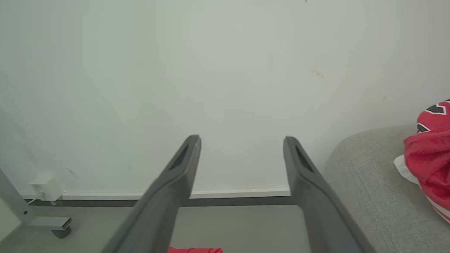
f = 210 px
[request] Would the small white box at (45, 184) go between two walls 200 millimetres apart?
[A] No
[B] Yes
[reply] [B] Yes
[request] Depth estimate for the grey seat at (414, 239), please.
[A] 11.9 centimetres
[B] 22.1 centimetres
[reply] [B] 22.1 centimetres
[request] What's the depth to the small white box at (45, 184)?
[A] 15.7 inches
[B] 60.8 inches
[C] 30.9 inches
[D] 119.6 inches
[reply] [C] 30.9 inches
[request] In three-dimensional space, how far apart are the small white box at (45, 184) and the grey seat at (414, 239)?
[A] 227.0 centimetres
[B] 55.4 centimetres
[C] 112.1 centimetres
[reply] [C] 112.1 centimetres
